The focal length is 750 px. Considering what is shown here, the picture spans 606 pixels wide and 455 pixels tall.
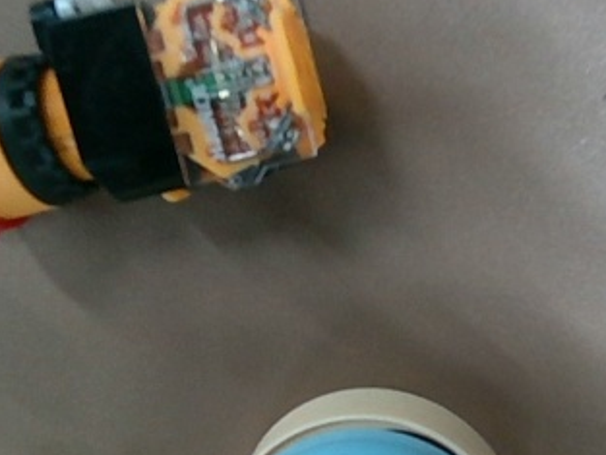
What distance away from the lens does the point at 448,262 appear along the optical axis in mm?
153

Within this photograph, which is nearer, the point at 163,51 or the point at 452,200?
the point at 163,51

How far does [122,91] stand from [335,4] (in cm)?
4.6

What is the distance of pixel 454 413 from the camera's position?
15.9 cm

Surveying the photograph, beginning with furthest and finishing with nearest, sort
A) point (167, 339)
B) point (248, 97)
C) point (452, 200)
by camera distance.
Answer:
point (167, 339)
point (452, 200)
point (248, 97)

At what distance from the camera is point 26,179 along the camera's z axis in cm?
14.0

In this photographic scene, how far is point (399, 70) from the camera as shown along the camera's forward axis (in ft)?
0.487

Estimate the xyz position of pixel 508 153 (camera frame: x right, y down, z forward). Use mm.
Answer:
(41, -15, 146)

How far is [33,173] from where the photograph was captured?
139 millimetres

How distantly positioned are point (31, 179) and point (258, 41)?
4.7cm

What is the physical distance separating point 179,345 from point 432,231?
0.061 metres

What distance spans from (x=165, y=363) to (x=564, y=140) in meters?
0.098

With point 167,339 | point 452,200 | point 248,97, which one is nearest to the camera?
point 248,97

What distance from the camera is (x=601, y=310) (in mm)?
147

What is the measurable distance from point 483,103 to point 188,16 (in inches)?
2.27

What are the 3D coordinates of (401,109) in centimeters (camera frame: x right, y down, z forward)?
(2.0, -2.4, 15.0)

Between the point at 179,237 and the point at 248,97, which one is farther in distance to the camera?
the point at 179,237

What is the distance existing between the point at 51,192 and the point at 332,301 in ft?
0.190

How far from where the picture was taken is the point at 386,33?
148 mm

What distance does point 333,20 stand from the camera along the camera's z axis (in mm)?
150

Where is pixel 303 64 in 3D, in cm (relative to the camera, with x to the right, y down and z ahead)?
(0.0, -2.9, 13.5)

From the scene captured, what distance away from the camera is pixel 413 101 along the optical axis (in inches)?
5.86
